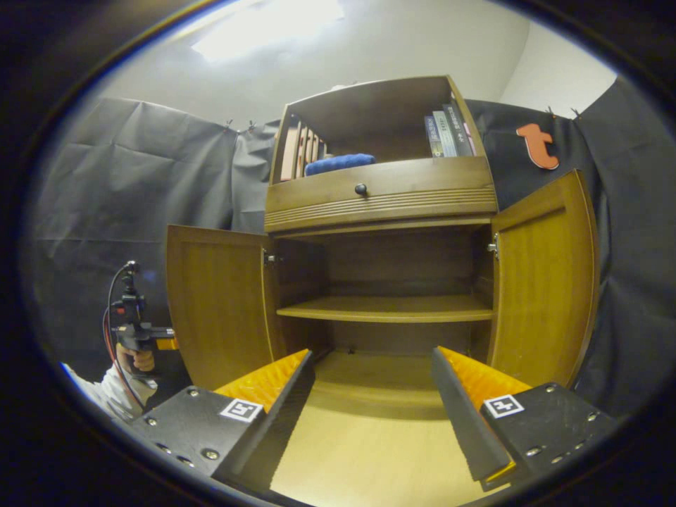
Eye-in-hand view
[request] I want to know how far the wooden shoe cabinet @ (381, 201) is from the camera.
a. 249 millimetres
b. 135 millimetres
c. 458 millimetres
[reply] c.
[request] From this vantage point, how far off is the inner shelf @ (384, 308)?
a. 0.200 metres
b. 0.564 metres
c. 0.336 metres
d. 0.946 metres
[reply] b.
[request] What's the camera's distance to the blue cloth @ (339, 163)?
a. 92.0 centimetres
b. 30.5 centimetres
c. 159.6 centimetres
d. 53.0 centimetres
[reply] d.
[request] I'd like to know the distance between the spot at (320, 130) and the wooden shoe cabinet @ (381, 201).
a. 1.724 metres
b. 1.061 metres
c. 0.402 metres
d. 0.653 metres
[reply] d.
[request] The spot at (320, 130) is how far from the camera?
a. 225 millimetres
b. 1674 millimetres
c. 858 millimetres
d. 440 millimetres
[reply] c.
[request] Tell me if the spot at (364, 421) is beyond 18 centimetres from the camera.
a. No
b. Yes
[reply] b.
